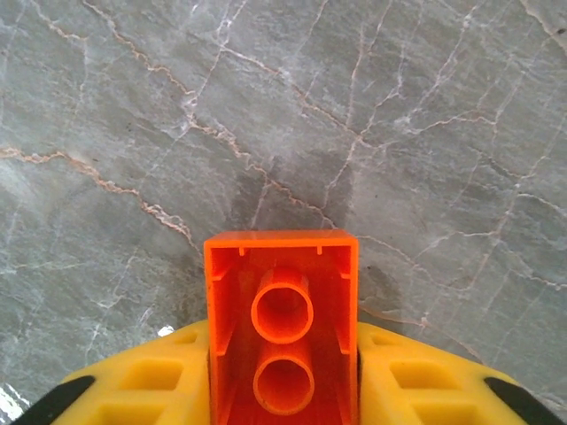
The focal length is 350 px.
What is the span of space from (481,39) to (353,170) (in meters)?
0.05

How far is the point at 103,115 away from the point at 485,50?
4.12 inches

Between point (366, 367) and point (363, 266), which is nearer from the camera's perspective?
point (366, 367)

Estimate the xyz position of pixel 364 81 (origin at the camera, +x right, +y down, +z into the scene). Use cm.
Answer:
(2.1, -3.4, 9.2)

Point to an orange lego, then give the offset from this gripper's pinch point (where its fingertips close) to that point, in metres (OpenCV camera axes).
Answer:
(281,327), offset (-0.002, -0.009, -0.015)

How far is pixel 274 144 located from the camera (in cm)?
9.3

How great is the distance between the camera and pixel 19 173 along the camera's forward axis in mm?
95

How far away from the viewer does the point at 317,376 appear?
9.1 centimetres

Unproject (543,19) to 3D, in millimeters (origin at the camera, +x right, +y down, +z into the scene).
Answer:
(68, -50, 91)

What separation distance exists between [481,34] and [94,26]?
0.10 m

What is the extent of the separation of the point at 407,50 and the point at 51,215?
10.7cm

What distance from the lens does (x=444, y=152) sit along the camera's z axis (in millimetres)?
93

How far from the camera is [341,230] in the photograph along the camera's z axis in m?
0.09

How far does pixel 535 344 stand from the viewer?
0.311ft

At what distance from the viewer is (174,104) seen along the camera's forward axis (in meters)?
0.09

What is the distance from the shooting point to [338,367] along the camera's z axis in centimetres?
8.7

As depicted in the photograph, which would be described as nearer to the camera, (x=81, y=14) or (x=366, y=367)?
(x=366, y=367)

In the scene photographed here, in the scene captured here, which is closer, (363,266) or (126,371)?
(126,371)
